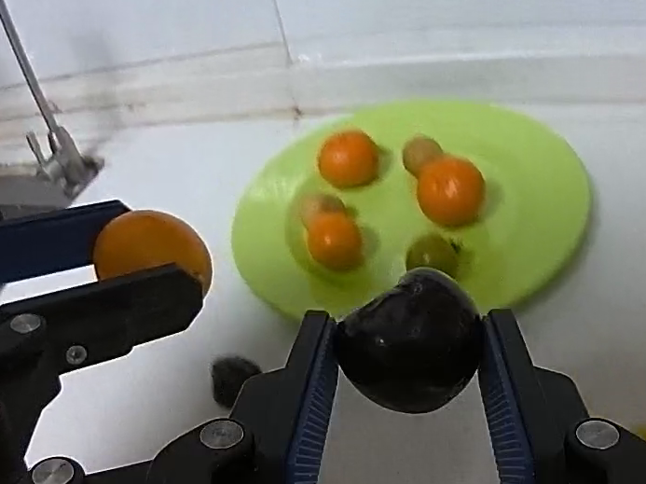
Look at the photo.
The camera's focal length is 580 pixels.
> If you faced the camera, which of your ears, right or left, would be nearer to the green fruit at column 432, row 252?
Left.
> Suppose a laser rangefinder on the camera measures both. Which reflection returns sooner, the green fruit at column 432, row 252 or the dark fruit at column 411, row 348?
The dark fruit.
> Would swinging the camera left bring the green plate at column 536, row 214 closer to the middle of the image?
No.
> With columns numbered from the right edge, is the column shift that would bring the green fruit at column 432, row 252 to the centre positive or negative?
Positive.
